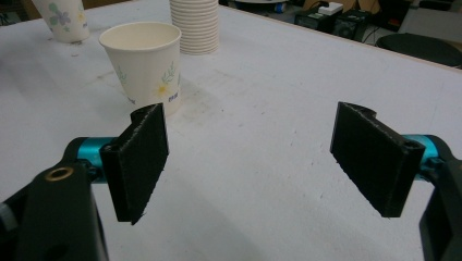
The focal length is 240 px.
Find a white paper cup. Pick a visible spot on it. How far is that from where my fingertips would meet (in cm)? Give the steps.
Where the fingertips would meet: pixel (249, 144), depth ≈ 11.2 cm
White paper cup: pixel (132, 37), depth ≈ 23.6 cm
Ahead = object depth - fingertip depth = 23.6 - 11.2 = 12.4 cm
Right of the fingertips ≈ -10.7 cm
Down from the fingertips ≈ -10.0 cm
Distance = √(ahead² + right² + down²) = √(12.4² + (-10.7)² + (-10.0)²) = 19.2 cm
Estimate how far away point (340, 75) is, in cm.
33.0
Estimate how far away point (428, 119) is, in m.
0.260
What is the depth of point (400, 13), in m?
2.141
